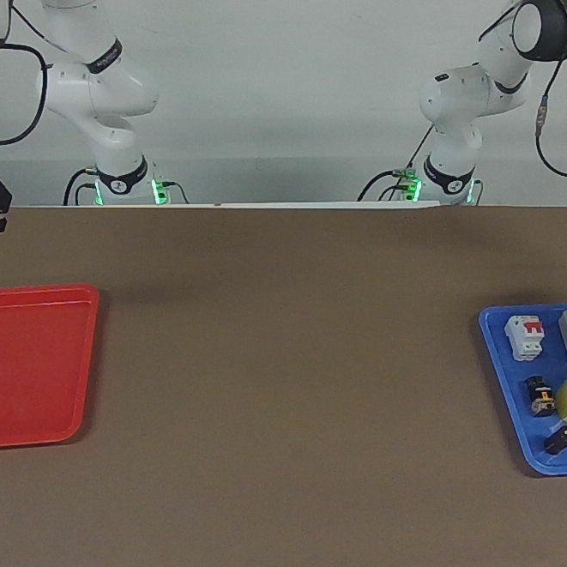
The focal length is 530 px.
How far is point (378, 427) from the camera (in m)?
0.927
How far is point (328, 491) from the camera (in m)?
0.862
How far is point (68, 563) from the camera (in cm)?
79.0
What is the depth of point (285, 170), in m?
1.947
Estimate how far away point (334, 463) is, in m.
0.888
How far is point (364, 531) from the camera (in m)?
0.828
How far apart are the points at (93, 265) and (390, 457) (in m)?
0.729
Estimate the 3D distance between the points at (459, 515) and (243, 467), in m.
0.358
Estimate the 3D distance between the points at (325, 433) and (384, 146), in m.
1.270
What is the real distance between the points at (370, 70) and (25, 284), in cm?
118.6
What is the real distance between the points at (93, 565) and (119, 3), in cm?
139.8
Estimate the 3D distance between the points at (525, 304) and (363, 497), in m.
0.537
